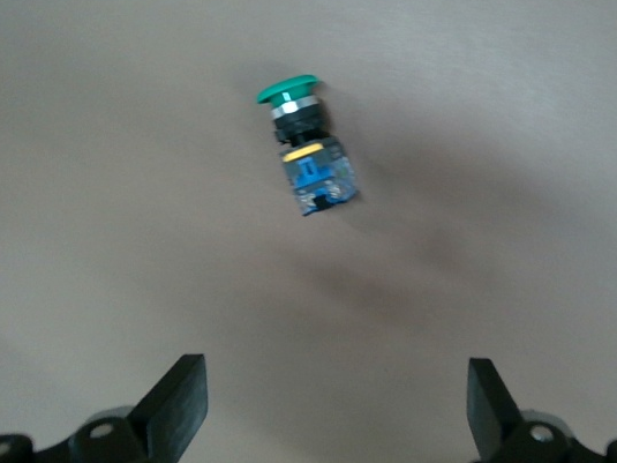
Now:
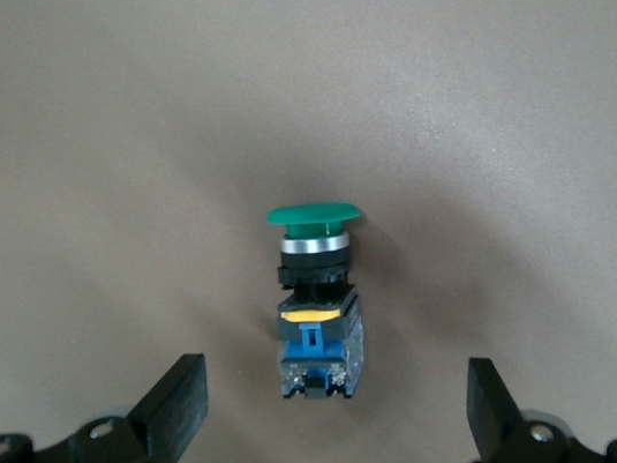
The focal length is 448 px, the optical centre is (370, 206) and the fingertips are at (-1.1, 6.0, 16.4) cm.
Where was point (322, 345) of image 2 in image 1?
[317, 172]
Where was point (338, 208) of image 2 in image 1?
[301, 77]
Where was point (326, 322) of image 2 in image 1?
[314, 154]
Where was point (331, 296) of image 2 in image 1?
[313, 138]
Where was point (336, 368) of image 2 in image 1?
[331, 186]
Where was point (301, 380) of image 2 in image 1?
[312, 202]
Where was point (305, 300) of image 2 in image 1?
[296, 145]
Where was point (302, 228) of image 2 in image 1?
[280, 95]
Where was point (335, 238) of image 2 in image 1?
[304, 98]
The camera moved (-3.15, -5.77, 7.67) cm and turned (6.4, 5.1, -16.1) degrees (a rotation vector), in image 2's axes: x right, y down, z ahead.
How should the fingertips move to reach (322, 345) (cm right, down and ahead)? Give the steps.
In image 1: (317, 172)
Lens distortion: small
Corrected for the turn = (317, 172) rotated by (-6.4, -5.1, 16.1) degrees = (281, 202)
Parallax in y = 202 − 345 = -143 px
Pixels from centre = 202 − 206 = -4 px
Depth = (focal length × move down − pixels from centre × move ahead) / parallax = (448 × (-5.77) − (-4) × 7.67) / (-143) = (-2584.96 − (-30.68)) / (-143) = -2554.28 / (-143) = 17.9 cm
Right of the camera = (x − centre x) × depth / focal length = (322 − 370) × 17.9 / 448 = -1.9 cm
Down from the camera = (y − centre y) × depth / focal length = (345 − 206) × 17.9 / 448 = 5.6 cm
From the fingertips = (right, down, depth) − fingertips = (-1.9, 5.6, 17.9) − (-1.1, 6.0, 16.4) = (-0.8, -0.4, 1.5) cm
Would the fingertips close on that exact spot? maybe
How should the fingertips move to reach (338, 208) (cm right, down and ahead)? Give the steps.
In image 1: (301, 77)
Lens distortion: small
Corrected for the turn = (301, 77) rotated by (-6.4, -5.1, 16.1) degrees = (294, 108)
Parallax in y = 108 − 208 = -100 px
Pixels from centre = 108 − 206 = -98 px
Depth = (focal length × move down − pixels from centre × move ahead) / parallax = (448 × (-5.77) − (-98) × 7.67) / (-100) = (-2584.96 − (-751.66)) / (-100) = -1833.3 / (-100) = 18.3 cm
Right of the camera = (x − centre x) × depth / focal length = (338 − 370) × 18.3 / 448 = -1.3 cm
Down from the camera = (y − centre y) × depth / focal length = (208 − 206) × 18.3 / 448 = 0.1 cm
From the fingertips = (right, down, depth) − fingertips = (-1.3, 0.1, 18.3) − (-1.1, 6.0, 16.4) = (-0.2, -5.9, 1.9) cm
Would the fingertips close on that exact spot? no
